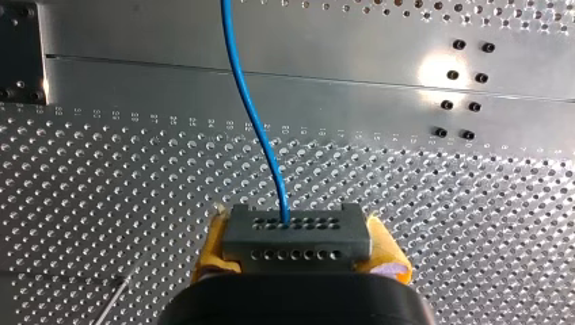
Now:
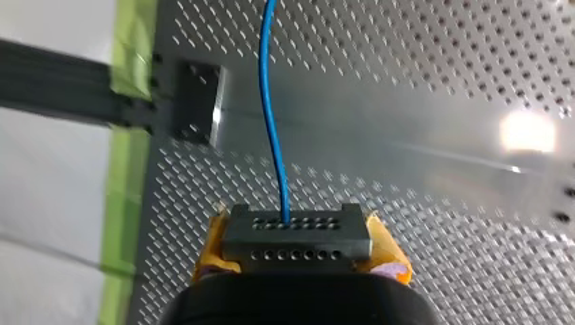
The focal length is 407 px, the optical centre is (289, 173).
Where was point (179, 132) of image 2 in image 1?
[4, 92]
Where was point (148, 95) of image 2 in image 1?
out of view
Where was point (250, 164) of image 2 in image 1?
[100, 119]
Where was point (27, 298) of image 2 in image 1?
out of view
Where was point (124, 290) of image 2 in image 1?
out of view
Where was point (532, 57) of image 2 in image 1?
out of view
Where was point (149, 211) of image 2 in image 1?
out of view
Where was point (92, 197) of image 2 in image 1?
out of view
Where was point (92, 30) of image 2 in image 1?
out of view
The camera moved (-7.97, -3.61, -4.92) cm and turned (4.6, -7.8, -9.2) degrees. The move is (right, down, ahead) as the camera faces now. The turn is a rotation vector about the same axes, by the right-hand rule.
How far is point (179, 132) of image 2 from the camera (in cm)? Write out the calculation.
Match in image 1: (4, 92)
Lens distortion: small
With the camera's turn undone = (4, 92) rotated by (-4.6, 7.8, 9.2) degrees = (95, 94)
Disparity in x = 95 - 179 = -84 px
Pixels from centre = 95 - 289 = -194 px
Depth = (focal length * move right - pixels from centre * move ahead) / disparity = (407 * (-7.97) - (-194) * (-4.92)) / (-84) = (-3243.79 - 954.48) / (-84) = -4198.27 / (-84) = 50.0 cm
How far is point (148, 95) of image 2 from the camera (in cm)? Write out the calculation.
Match in image 1: out of view, so can't triangulate
Depth by eye ~ 50.6 cm
